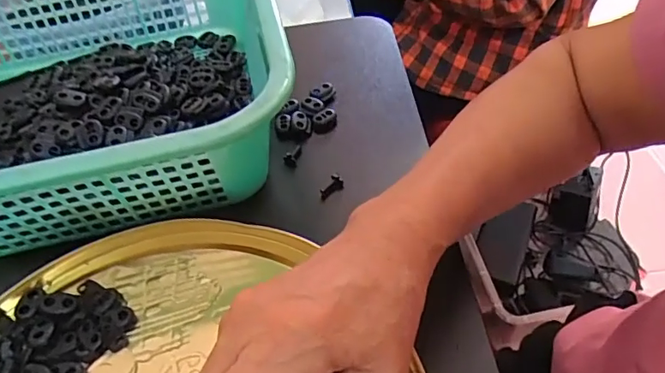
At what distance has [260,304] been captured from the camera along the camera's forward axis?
19.2 centimetres

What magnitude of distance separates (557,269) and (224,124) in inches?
23.94

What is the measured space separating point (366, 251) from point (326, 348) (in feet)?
0.181

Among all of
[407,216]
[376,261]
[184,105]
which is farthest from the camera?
[184,105]

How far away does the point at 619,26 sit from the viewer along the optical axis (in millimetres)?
334

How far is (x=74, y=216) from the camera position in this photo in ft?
1.123

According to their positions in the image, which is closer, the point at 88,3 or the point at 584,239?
the point at 88,3

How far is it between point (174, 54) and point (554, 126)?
355 mm

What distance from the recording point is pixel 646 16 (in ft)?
0.950

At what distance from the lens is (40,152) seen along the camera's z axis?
36.6 cm

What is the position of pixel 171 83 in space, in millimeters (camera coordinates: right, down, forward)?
(-135, -87, 437)

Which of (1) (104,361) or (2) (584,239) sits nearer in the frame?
(1) (104,361)

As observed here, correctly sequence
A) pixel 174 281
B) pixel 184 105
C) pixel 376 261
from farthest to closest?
pixel 184 105 → pixel 174 281 → pixel 376 261

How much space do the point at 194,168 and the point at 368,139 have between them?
15.6cm

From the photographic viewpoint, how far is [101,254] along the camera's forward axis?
0.362m

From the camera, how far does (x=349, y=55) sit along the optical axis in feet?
1.605

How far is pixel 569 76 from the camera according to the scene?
0.316 metres

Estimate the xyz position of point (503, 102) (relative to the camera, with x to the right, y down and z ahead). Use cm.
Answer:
(10.4, -5.1, 31.5)

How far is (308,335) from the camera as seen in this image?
0.180 metres

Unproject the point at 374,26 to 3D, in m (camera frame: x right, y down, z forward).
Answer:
(0.042, -0.160, 0.519)

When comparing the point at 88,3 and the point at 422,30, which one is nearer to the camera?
the point at 88,3

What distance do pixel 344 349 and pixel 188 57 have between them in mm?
377

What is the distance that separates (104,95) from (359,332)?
0.987ft
